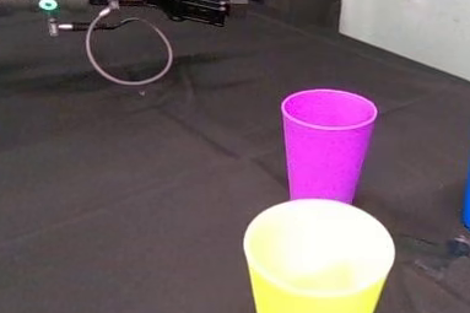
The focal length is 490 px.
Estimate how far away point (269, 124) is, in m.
0.48
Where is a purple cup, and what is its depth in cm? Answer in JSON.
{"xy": [331, 158], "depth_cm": 30.9}
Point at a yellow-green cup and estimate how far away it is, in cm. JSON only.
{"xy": [320, 257], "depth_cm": 23.8}
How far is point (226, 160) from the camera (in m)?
0.42
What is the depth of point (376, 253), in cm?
21.4
